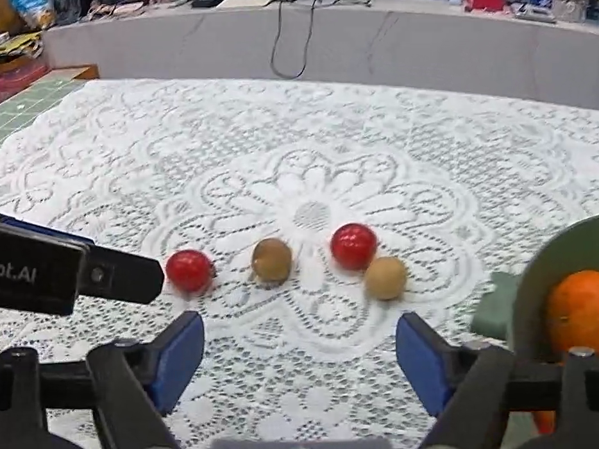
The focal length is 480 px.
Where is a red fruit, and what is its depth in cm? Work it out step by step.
Pixel: (188, 269)
Edges: (173, 254), (205, 286)
Apparent span = sqrt((205 - 173)^2 + (286 - 254)^2) = 45 px
True span: about 2.9 cm
Depth = focal length * true span / apparent span = 480 * 2.9 / 45 = 30.9 cm
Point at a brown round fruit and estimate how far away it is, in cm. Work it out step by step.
Pixel: (270, 257)
Edges: (272, 238), (272, 282)
Apparent span = 282 - 238 = 44 px
True span: about 2.8 cm
Depth = focal length * true span / apparent span = 480 * 2.8 / 44 = 30.5 cm
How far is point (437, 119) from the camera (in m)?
0.50
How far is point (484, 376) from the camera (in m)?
0.08
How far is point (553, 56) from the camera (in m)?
1.37
